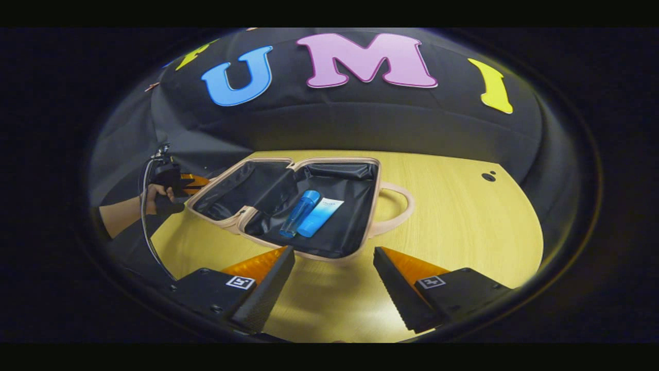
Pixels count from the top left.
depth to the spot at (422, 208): 315 mm.
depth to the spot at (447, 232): 252 mm.
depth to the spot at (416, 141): 463 mm.
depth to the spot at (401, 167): 453 mm.
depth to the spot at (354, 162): 400 mm.
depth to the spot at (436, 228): 266 mm.
